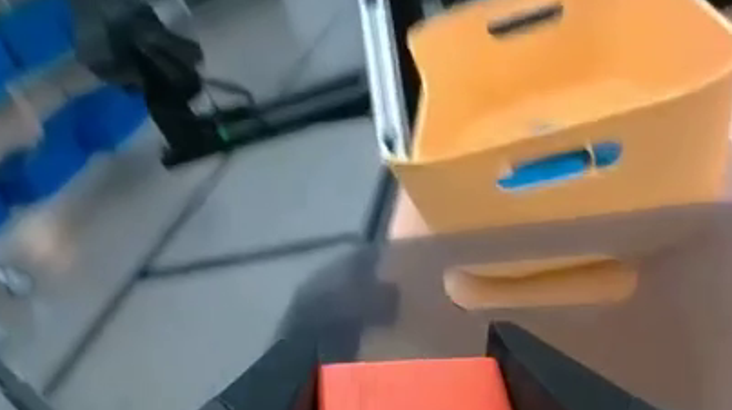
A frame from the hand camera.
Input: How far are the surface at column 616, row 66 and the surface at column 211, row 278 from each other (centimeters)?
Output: 168.7
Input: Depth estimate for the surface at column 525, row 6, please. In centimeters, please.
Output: 36.7
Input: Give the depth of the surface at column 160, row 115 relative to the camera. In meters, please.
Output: 0.546
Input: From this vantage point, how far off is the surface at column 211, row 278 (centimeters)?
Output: 189.0
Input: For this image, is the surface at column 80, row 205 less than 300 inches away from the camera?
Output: yes
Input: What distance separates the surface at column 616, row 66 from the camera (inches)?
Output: 14.7
